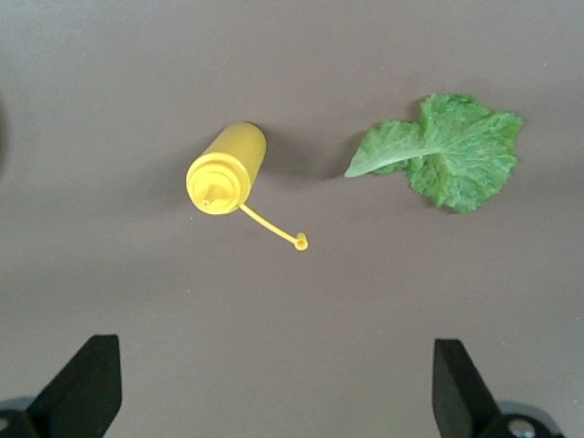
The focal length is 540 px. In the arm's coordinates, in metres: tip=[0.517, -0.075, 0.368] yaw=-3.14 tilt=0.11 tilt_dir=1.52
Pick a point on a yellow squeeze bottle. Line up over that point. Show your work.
Yellow squeeze bottle: pixel (222, 174)
Where the gripper would land: (303, 133)
Offset right in the image ~ -0.055 m
Offset up in the image ~ -0.002 m
Image right, in the arm's axes = (cos(yaw), sin(yaw)) = (cos(-3.14), sin(-3.14)) = (-1.000, -0.002)
Image up, in the arm's axes = (-sin(yaw), cos(yaw)) = (0.002, -1.000)
Move = offset right * image right + offset up * image up = -0.055 * (-1.000, -0.002) + (-0.002) * (0.002, -1.000) = (0.055, 0.002) m
Target = tip + move = (0.517, -0.075) + (0.055, 0.002) = (0.572, -0.073) m
Distance to move = sqrt(0.055**2 + 0.002**2) = 0.055 m
Lined up before the move (within 0.02 m)? 0.055 >= 0.02, so no
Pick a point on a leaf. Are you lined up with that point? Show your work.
Leaf: pixel (456, 158)
Where the gripper would land: (303, 133)
Offset right in the image ~ 0.146 m
Offset up in the image ~ -0.021 m
Image right, in the arm's axes = (cos(yaw), sin(yaw)) = (cos(-3.14), sin(-3.14)) = (-1.000, -0.002)
Image up, in the arm's axes = (-sin(yaw), cos(yaw)) = (0.002, -1.000)
Move = offset right * image right + offset up * image up = 0.146 * (-1.000, -0.002) + (-0.021) * (0.002, -1.000) = (-0.146, 0.021) m
Target = tip + move = (0.517, -0.075) + (-0.146, 0.021) = (0.371, -0.054) m
Distance to move = sqrt((-0.146)**2 + 0.021**2) = 0.148 m
Lined up (within 0.02 m)? 0.148 >= 0.02, so no
